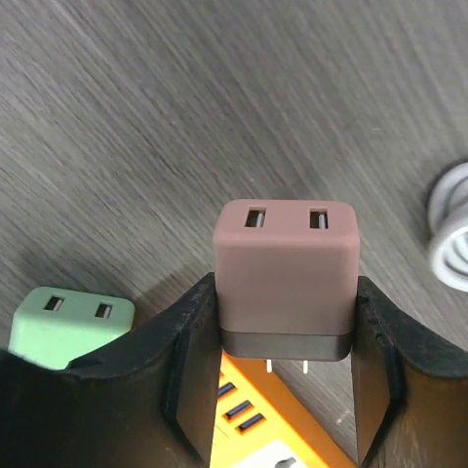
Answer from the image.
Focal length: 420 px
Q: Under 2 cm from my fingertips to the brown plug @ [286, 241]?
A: nope
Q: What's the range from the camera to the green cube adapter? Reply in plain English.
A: The estimated depth of the green cube adapter from the camera is 15.1 cm.
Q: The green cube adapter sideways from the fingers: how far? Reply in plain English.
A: To line the gripper up with the green cube adapter, it needs to move 7.8 cm to the left.
